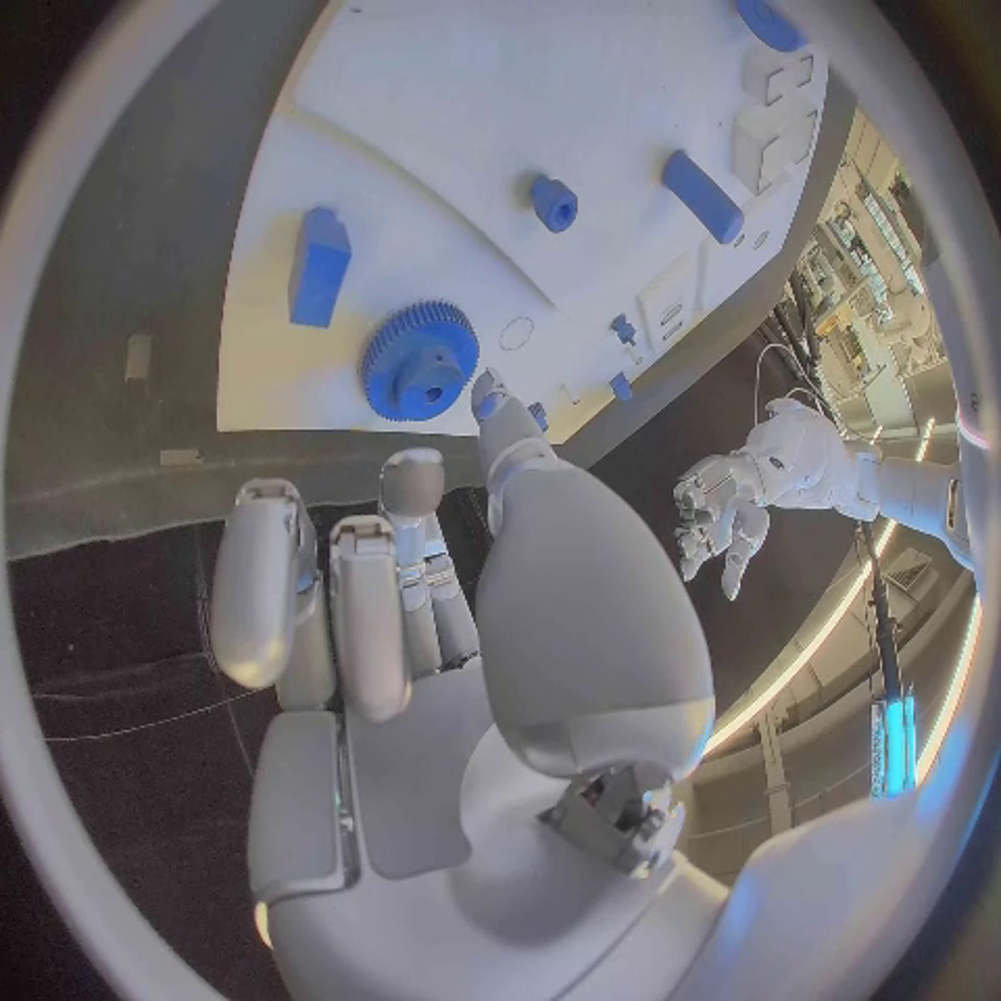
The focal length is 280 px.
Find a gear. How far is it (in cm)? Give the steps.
Position in the image: (420, 361)
Edge pixels: (373, 408), (466, 315)
Span in the image = sqrt((466 - 373)**2 + (408 - 315)**2) = 132 px
True span ~ 5.6 cm
Distance = focal length * true span / span in the image = 280 * 5.6 / 132 = 11.9 cm
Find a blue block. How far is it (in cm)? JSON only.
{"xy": [320, 263], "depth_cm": 5.3}
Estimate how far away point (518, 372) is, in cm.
19.4
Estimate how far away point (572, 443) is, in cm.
44.2
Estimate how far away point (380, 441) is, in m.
0.19
